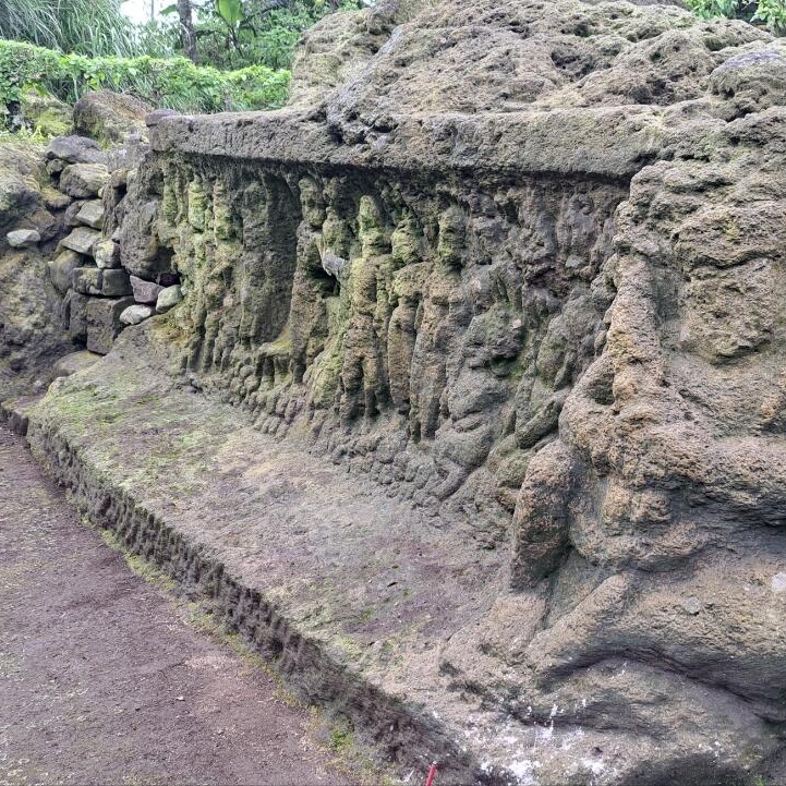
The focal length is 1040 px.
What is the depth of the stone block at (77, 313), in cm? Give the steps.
Edges: (77, 292), (73, 341)
True span ≈ 35.1 cm
Span in pixels = √((77 - 73)² + (341 - 292)²) = 49 px
Depth = focal length · true span / span in pixels = 1040 · 35.1 / 49 = 745.0 cm
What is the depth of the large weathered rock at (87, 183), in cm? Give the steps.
Edges: (59, 176), (109, 176)
True span ≈ 37.9 cm
Span in pixels = 109 - 59 = 50 px
Depth = focal length · true span / span in pixels = 1040 · 37.9 / 50 = 788.3 cm
